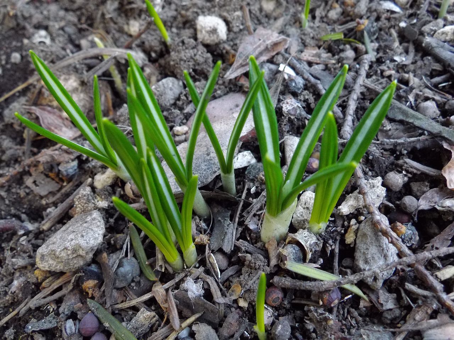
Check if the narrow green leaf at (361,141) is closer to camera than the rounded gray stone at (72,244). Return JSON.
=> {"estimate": true}
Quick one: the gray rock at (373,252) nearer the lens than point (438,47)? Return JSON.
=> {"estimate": true}
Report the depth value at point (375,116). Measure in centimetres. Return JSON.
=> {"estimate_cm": 17.9}
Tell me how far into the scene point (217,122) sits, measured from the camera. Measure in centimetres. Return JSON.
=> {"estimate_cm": 25.7}
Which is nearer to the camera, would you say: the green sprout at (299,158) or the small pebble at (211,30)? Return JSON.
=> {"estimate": "green sprout"}
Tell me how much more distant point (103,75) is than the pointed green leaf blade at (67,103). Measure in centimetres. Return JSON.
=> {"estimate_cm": 9.3}
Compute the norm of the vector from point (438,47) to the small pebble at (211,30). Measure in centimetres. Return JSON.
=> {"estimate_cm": 13.2}
